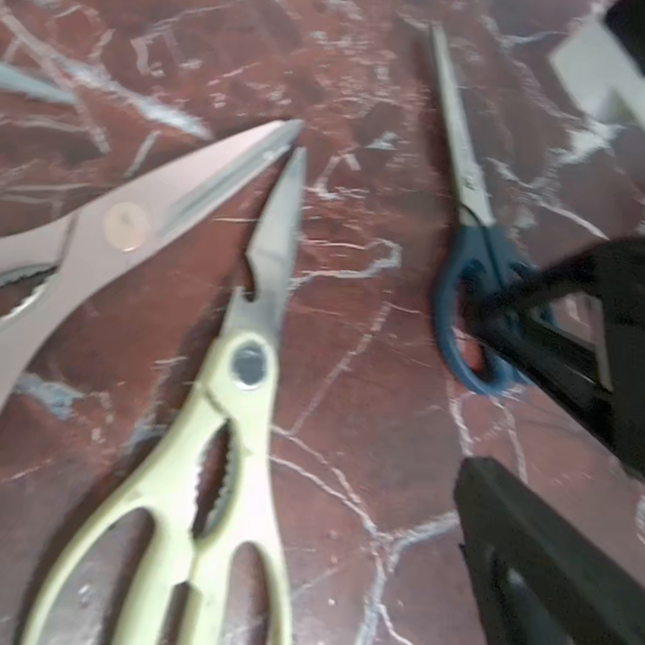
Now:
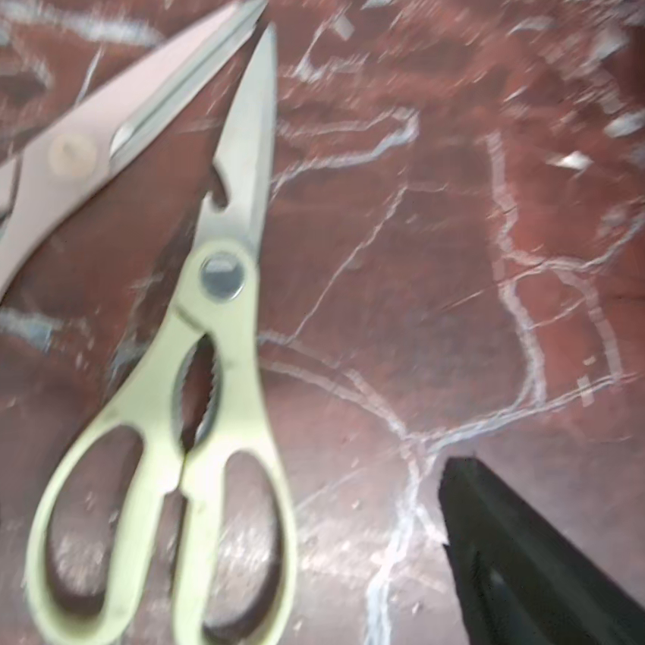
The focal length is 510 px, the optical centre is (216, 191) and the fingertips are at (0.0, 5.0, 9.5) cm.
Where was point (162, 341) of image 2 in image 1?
[188, 423]
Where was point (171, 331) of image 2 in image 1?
[198, 413]
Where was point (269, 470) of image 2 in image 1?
[270, 564]
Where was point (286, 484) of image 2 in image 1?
[285, 579]
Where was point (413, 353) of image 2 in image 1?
[386, 456]
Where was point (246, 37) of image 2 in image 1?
[281, 151]
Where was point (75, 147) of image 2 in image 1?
[131, 218]
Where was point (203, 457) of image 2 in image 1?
[214, 547]
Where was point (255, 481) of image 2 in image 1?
[250, 575]
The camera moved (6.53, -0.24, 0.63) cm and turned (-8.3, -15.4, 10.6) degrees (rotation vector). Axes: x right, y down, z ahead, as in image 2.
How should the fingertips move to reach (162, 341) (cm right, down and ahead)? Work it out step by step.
In image 1: (188, 423)
Lens distortion: small
Corrected for the turn = (188, 423) rotated by (8.3, 15.4, -10.6) degrees = (360, 333)
Shift in x = 360 - 162 = 198 px
Pixels from centre = 360 - 216 = 144 px
Depth = (focal length · move right - pixels from centre · move ahead) / shift = (510 · 6.53 - 144 · 0.63) / 198 = (3330.3 - 90.72) / 198 = 3239.58 / 198 = 16.4 cm
Right of the camera ≈ -1.8 cm
Down from the camera ≈ 4.5 cm
From the fingertips = (right, down, depth) - fingertips = (-1.8, 4.5, 16.4) - (0.0, 5.0, 9.5) = (-1.8, -0.5, 6.9) cm
Would the fingertips close on that exact spot? no
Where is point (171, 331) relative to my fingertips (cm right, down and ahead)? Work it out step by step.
In image 1: (198, 413)
Lens distortion: small
Corrected for the turn = (198, 413) rotated by (8.3, 15.4, -10.6) degrees = (369, 323)
Shift in x = 369 - 171 = 198 px
Pixels from centre = 369 - 216 = 153 px
Depth = (focal length · move right - pixels from centre · move ahead) / shift = (510 · 6.53 - 153 · 0.63) / 198 = (3330.3 - 96.39) / 198 = 3233.91 / 198 = 16.3 cm
Right of the camera ≈ -1.4 cm
Down from the camera ≈ 4.2 cm
From the fingertips = (right, down, depth) - fingertips = (-1.4, 4.2, 16.3) - (0.0, 5.0, 9.5) = (-1.4, -0.8, 6.8) cm
Would the fingertips close on that exact spot? no
